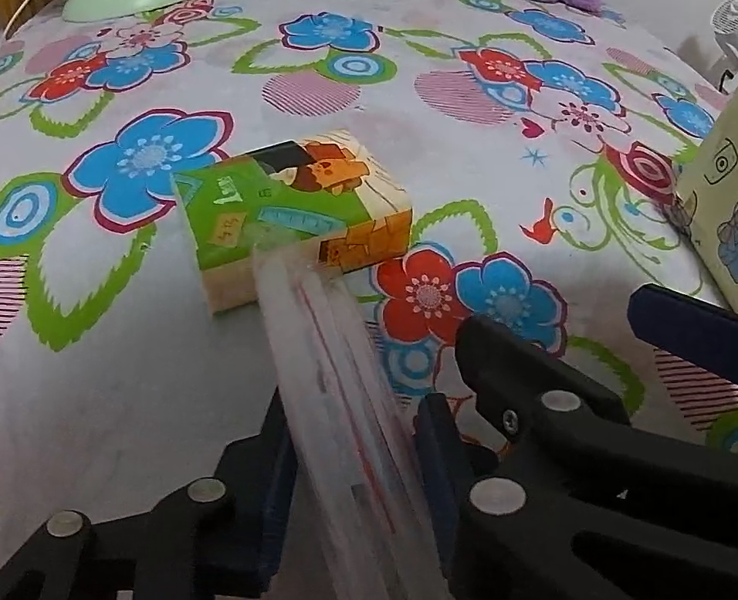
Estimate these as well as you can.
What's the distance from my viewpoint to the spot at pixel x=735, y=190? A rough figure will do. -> 0.15 meters
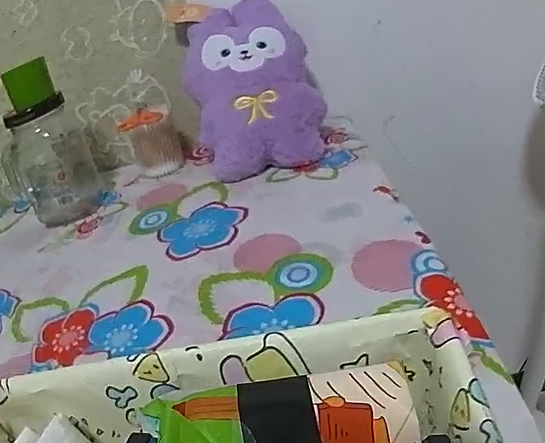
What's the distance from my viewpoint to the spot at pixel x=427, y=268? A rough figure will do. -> 0.34 meters
